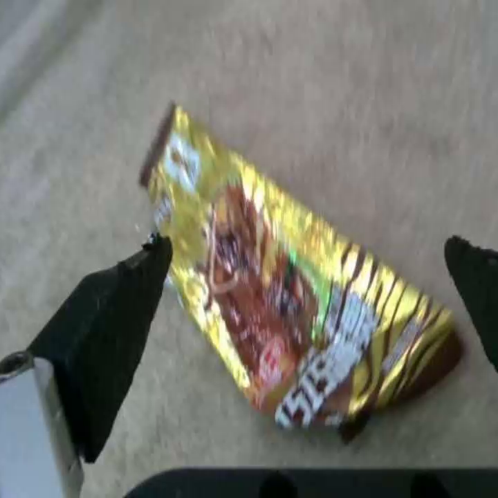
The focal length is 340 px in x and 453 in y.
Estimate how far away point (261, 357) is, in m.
0.16
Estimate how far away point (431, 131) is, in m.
0.18
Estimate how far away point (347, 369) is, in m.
0.14
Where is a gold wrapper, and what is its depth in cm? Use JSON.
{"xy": [320, 333], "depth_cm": 14.8}
